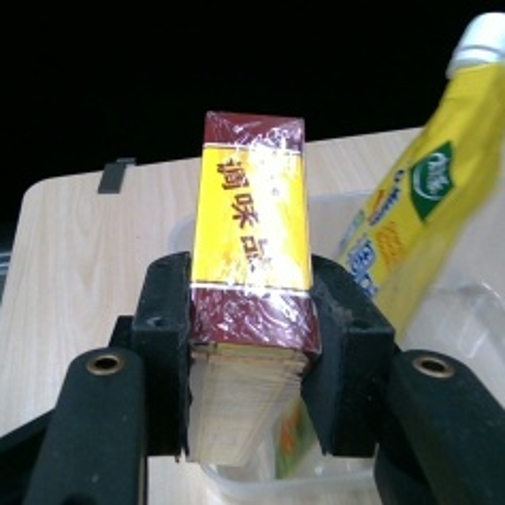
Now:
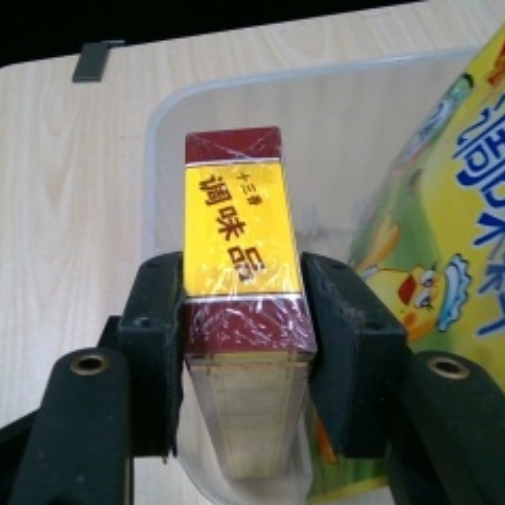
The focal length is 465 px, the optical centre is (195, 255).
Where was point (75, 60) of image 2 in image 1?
[99, 176]
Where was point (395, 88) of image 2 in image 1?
[326, 214]
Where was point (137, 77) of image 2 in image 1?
[147, 190]
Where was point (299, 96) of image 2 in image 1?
hidden
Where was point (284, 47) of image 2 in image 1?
hidden
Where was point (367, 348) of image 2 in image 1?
on the gripper
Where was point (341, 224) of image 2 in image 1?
hidden
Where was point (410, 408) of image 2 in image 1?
on the gripper
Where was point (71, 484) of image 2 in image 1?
on the gripper
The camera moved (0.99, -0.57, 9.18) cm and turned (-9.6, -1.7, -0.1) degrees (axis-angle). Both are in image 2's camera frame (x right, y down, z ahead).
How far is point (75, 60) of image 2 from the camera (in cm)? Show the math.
Same point in image 1: (99, 176)
Lens distortion: small
Corrected for the turn = (99, 176) rotated by (9.6, 1.7, 0.1) degrees = (110, 93)
Disparity in x = 110 − 75 = 35 px
Pixels from centre = 110 − 195 = -85 px
Depth = (focal length × move right − pixels from centre × move ahead) / disparity = (465 × 0.99 − (-85) × 9.18) / 35 = (460.35 − (-780.3)) / 35 = 1240.65 / 35 = 35.4 cm
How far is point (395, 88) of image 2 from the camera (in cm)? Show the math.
Same point in image 1: (326, 214)
Lens distortion: small
Corrected for the turn = (326, 214) rotated by (9.6, 1.7, 0.1) degrees = (345, 133)
Disparity in x = 345 − 395 = -50 px
Pixels from centre = 345 − 195 = 150 px
Depth = (focal length × move right − pixels from centre × move ahead) / disparity = (465 × 0.99 − 150 × 9.18) / (-50) = (460.35 − 1377) / (-50) = -916.65 / (-50) = 18.3 cm
